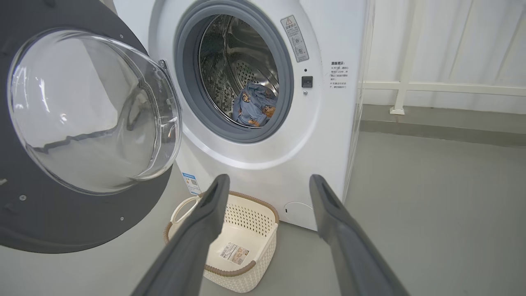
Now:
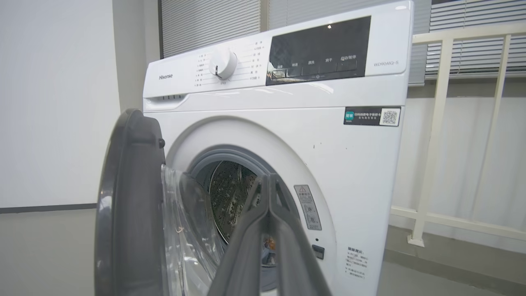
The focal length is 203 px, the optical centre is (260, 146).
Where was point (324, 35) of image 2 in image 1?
out of view
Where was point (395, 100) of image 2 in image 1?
out of view
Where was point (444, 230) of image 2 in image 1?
[423, 98]
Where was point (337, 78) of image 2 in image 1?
out of view
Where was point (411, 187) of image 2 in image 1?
[396, 61]
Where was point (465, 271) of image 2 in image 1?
[439, 127]
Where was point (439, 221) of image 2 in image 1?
[419, 89]
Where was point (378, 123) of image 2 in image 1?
out of view
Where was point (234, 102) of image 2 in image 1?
out of view
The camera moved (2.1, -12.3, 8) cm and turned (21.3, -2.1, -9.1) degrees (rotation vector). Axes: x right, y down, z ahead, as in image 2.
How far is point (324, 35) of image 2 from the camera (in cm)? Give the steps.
Same point in image 1: out of view, so can't triangulate
Depth by eye ≈ 24.8 cm
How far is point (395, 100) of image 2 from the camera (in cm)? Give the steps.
Same point in image 1: out of view, so can't triangulate
Depth by eye ≈ 21.6 cm
